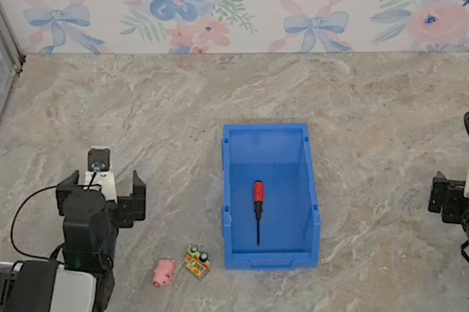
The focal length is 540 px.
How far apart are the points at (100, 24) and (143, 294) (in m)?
0.60
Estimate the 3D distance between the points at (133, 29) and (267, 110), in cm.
35.4
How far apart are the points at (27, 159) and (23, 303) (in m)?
0.62
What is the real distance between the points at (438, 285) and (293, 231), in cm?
25.5
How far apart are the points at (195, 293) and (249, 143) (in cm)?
33.1
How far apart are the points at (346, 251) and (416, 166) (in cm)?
23.7
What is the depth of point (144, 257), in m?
0.93
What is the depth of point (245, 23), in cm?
119.4
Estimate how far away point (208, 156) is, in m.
1.06
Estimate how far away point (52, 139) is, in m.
1.09
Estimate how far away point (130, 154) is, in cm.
106.2
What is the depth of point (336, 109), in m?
1.13
